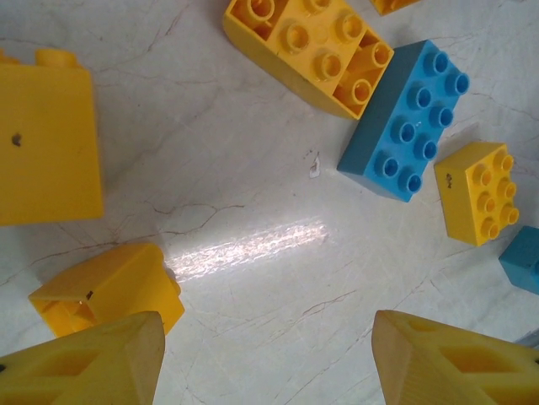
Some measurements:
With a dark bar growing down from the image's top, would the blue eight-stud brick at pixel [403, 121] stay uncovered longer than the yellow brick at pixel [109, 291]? no
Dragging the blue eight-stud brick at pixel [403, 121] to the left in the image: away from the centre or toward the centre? toward the centre
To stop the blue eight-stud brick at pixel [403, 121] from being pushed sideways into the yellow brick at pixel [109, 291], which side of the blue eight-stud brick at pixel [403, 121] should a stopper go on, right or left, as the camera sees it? left
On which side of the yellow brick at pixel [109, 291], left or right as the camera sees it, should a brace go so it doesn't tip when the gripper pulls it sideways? right
